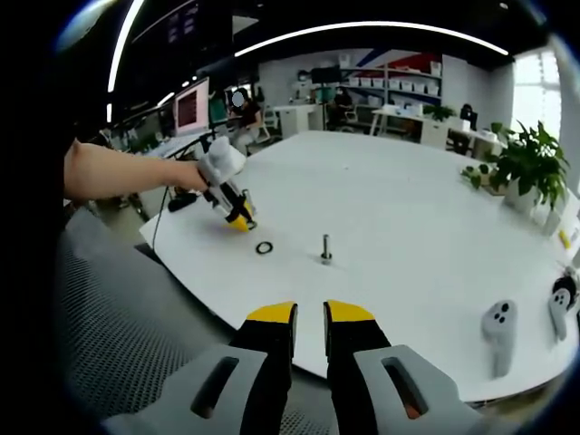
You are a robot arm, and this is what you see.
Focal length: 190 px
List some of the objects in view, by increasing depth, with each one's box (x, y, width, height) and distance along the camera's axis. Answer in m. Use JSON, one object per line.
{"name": "metal bolt", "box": [321, 235, 11, 30], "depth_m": 0.325}
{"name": "white desk", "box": [156, 131, 422, 270], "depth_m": 0.387}
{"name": "white desk", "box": [143, 130, 66, 28], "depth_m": 0.645}
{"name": "computer monitor", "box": [173, 78, 36, 59], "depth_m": 0.688}
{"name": "green potted plant", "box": [423, 105, 34, 17], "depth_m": 2.202}
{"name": "white desk", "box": [272, 104, 52, 35], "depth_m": 3.309}
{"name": "white storage bin", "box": [413, 82, 14, 11], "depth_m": 3.318}
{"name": "white storage bin", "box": [372, 78, 12, 10], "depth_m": 3.887}
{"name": "white storage bin", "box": [339, 53, 12, 15], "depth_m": 4.003}

